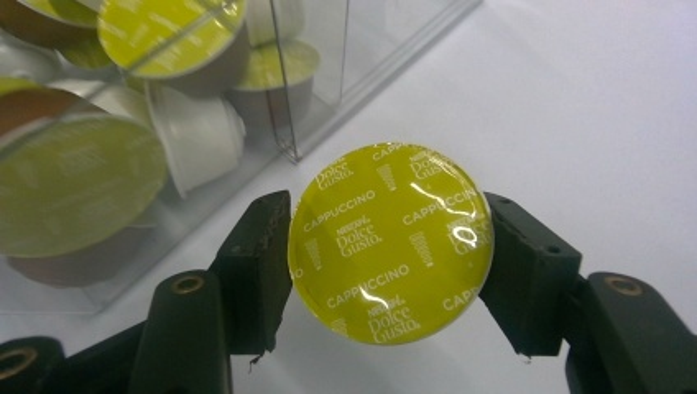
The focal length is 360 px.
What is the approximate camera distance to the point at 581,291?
6.6 centimetres

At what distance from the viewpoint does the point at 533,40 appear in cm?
24.3

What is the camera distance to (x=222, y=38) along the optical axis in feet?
0.390

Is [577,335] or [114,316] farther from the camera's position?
[114,316]

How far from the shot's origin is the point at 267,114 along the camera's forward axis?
16.7 centimetres

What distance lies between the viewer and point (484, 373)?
16.2 centimetres

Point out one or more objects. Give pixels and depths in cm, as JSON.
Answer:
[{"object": "coffee capsule", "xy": [392, 245], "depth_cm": 7.3}]

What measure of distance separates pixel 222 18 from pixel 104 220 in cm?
7.9

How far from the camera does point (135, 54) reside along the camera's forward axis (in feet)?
0.391

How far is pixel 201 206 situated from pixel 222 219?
14mm

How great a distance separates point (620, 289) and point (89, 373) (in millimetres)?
89

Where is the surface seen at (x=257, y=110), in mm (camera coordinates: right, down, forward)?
(-41, -39, 163)

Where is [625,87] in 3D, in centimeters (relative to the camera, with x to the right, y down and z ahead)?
(18.1, -7.1, 23.1)

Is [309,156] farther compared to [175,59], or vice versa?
[309,156]

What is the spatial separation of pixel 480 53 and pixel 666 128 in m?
0.123

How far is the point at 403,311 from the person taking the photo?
69 mm

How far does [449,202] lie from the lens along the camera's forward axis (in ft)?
0.243

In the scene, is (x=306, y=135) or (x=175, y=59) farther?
(x=306, y=135)
